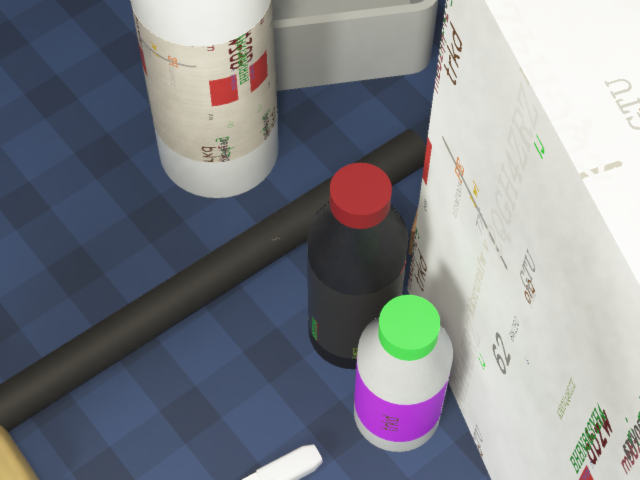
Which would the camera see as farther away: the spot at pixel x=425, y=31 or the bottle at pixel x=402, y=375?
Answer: The spot at pixel x=425, y=31.
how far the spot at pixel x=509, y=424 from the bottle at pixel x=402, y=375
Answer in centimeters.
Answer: 6cm.
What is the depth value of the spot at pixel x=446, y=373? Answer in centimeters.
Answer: 66cm.
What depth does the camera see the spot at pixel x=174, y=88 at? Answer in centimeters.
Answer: 72cm.
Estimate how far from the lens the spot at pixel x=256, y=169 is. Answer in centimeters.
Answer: 80cm.
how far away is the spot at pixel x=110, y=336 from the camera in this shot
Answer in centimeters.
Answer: 73cm.
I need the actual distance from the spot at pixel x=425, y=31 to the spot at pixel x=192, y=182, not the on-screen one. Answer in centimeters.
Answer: 18cm.
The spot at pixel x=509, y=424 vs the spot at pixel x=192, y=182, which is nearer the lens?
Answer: The spot at pixel x=509, y=424.
